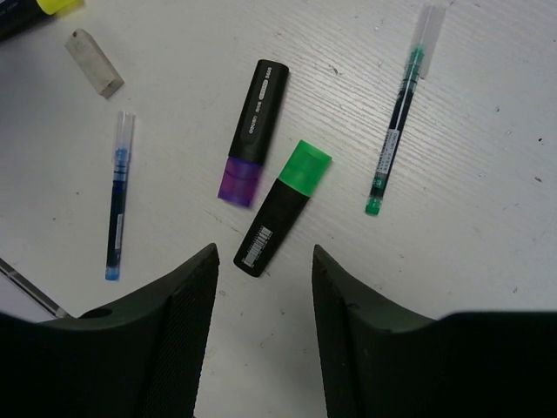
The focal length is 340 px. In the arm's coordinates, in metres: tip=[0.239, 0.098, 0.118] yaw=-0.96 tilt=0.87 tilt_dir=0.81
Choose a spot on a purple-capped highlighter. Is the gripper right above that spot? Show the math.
Purple-capped highlighter: pixel (262, 104)
Spot straight below the gripper: (303, 231)
Error right in the image ~ -0.027 m
Error up in the image ~ 0.090 m
Image right, in the arm's axes = (cos(yaw), sin(yaw)) = (cos(-0.96), sin(-0.96)) = (0.574, -0.819)
Image up, in the arm's axes = (-sin(yaw), cos(yaw)) = (0.819, 0.574)
Move = error right * image right + error up * image up = -0.027 * (0.574, -0.819) + 0.090 * (0.819, 0.574) = (0.058, 0.074) m
Goal = tip + move = (0.239, 0.098) + (0.058, 0.074) = (0.297, 0.172) m
Distance to move = sqrt(0.058**2 + 0.074**2) = 0.094 m
Lined up (within 0.02 m)? 0.094 >= 0.02, so no
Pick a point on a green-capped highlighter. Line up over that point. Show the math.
Green-capped highlighter: pixel (294, 186)
Spot straight below the gripper: (303, 231)
Error right in the image ~ -0.003 m
Error up in the image ~ 0.032 m
Image right, in the arm's axes = (cos(yaw), sin(yaw)) = (cos(-0.96), sin(-0.96)) = (0.574, -0.819)
Image up, in the arm's axes = (-sin(yaw), cos(yaw)) = (0.819, 0.574)
Move = error right * image right + error up * image up = -0.003 * (0.574, -0.819) + 0.032 * (0.819, 0.574) = (0.024, 0.021) m
Goal = tip + move = (0.239, 0.098) + (0.024, 0.021) = (0.263, 0.119) m
Distance to move = sqrt(0.024**2 + 0.021**2) = 0.032 m
Lined up already (within 0.02 m)? 0.032 >= 0.02, so no
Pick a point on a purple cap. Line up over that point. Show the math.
Purple cap: pixel (240, 178)
Spot straight below the gripper: (303, 231)
Error right in the image ~ -0.043 m
Error up in the image ~ 0.038 m
Image right, in the arm's axes = (cos(yaw), sin(yaw)) = (cos(-0.96), sin(-0.96)) = (0.574, -0.819)
Image up, in the arm's axes = (-sin(yaw), cos(yaw)) = (0.819, 0.574)
Move = error right * image right + error up * image up = -0.043 * (0.574, -0.819) + 0.038 * (0.819, 0.574) = (0.006, 0.057) m
Goal = tip + move = (0.239, 0.098) + (0.006, 0.057) = (0.245, 0.155) m
Distance to move = sqrt(0.006**2 + 0.057**2) = 0.057 m
Lined up already (within 0.02 m)? 0.057 >= 0.02, so no
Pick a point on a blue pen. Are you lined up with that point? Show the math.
Blue pen: pixel (124, 134)
Spot straight below the gripper: (303, 231)
Error right in the image ~ -0.150 m
Error up in the image ~ 0.077 m
Image right, in the arm's axes = (cos(yaw), sin(yaw)) = (cos(-0.96), sin(-0.96)) = (0.574, -0.819)
Image up, in the arm's axes = (-sin(yaw), cos(yaw)) = (0.819, 0.574)
Move = error right * image right + error up * image up = -0.150 * (0.574, -0.819) + 0.077 * (0.819, 0.574) = (-0.023, 0.167) m
Goal = tip + move = (0.239, 0.098) + (-0.023, 0.167) = (0.216, 0.265) m
Distance to move = sqrt((-0.023)**2 + 0.167**2) = 0.169 m
Lined up (within 0.02 m)? 0.169 >= 0.02, so no
